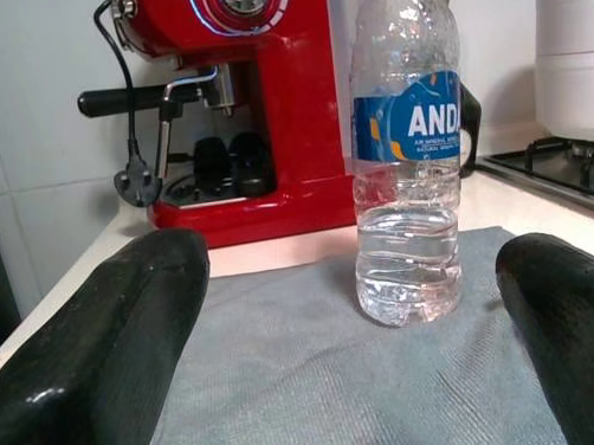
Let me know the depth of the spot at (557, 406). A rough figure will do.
81 mm

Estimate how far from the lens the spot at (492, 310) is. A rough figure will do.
281 mm

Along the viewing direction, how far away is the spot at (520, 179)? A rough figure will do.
548 mm

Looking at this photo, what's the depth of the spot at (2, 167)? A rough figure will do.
624 mm

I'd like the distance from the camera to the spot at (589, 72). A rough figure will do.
492 mm

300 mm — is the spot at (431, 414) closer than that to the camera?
Yes

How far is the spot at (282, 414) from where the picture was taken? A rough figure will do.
224 mm

